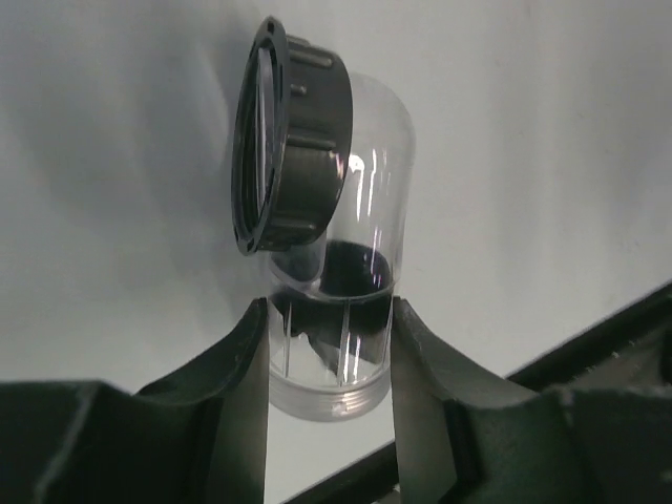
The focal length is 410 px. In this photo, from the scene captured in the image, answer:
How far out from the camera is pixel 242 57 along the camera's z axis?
0.146 metres

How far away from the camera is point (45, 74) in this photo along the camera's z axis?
124 millimetres

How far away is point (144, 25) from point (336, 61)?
0.069 m

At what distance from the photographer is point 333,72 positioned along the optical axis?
108 mm

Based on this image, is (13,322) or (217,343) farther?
(13,322)

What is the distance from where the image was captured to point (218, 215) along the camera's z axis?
16.0 cm

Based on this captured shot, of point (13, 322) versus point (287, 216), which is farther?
point (13, 322)

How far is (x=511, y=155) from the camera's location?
0.217 meters

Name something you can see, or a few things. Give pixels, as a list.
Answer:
- dark ring [298, 147]

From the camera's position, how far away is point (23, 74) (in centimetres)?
12.2

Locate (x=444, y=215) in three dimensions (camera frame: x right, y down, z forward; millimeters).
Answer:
(54, -20, 210)

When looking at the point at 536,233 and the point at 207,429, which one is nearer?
the point at 207,429

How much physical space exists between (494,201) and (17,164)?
8.16 inches

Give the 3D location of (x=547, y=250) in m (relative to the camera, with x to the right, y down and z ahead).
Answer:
(0.130, -0.003, 0.255)

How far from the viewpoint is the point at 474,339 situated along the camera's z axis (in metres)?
0.252

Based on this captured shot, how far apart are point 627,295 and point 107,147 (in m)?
0.357

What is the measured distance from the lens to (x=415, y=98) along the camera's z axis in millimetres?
181

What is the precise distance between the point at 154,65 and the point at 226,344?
0.097 m
